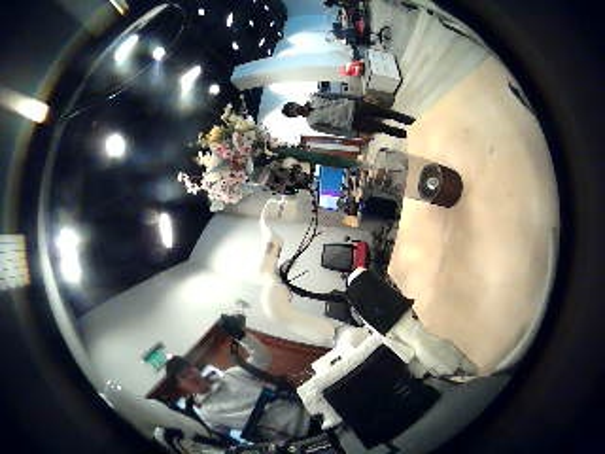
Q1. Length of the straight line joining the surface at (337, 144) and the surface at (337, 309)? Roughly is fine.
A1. 3.9 m.

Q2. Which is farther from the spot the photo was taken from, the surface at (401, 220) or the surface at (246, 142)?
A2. The surface at (401, 220).

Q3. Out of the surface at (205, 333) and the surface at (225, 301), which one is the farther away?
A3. The surface at (225, 301).

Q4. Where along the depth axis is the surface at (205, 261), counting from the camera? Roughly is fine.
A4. 2.3 m.

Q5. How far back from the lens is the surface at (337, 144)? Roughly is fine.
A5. 3.6 m.

